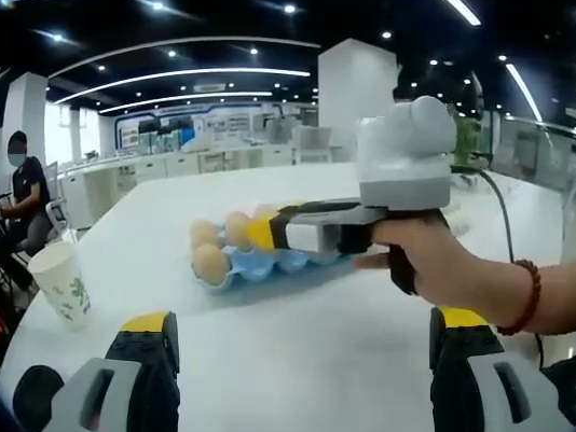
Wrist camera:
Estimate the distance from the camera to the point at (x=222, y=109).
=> about 17.0 ft
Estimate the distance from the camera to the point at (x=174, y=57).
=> about 11.4 ft
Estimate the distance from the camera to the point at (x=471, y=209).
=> about 1.6 ft
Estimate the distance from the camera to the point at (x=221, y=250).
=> about 0.9 ft
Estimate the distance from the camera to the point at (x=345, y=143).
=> about 11.5 ft
